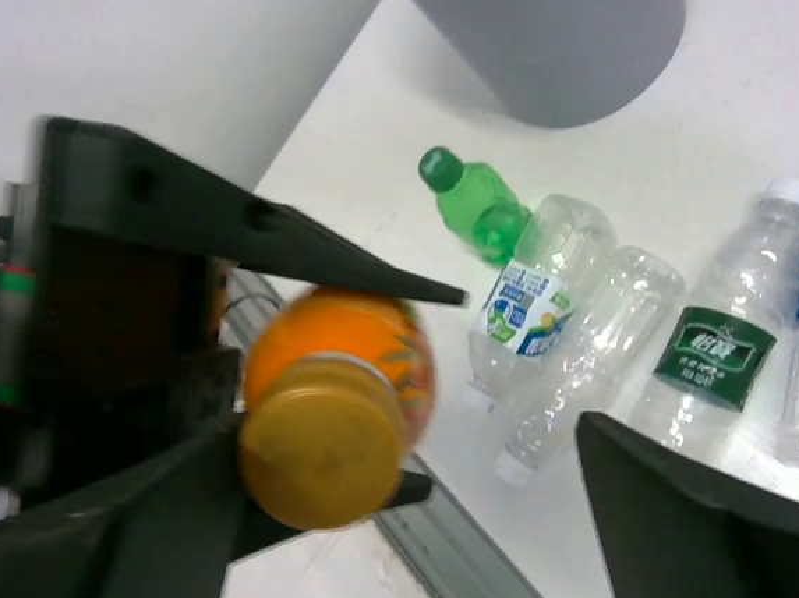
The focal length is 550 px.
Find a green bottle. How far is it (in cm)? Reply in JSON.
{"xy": [478, 208], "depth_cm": 44.7}
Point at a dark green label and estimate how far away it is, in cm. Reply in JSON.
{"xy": [714, 354], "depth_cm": 36.6}
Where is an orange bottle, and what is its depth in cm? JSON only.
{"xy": [339, 370], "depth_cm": 12.8}
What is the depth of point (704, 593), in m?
0.084
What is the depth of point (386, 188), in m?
0.654
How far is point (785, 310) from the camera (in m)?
0.372
